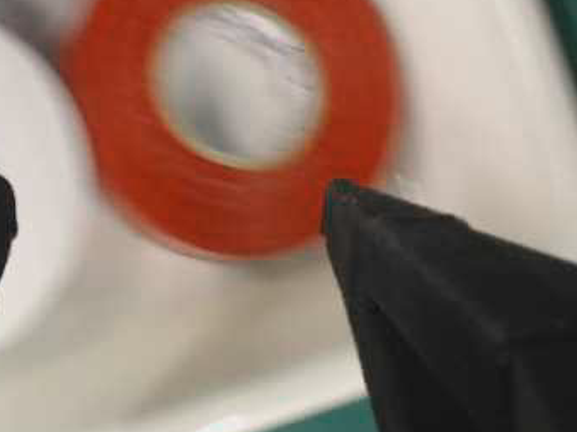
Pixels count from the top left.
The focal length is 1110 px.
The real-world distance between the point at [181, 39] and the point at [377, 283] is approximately 14.2 centimeters.
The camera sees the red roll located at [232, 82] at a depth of 26.2 centimeters.
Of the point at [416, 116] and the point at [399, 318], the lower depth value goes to the point at [399, 318].
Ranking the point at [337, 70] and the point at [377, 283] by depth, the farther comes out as the point at [337, 70].
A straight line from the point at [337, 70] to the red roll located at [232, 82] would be 2.6 centimeters long.
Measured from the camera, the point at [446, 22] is 25.4 centimeters away.
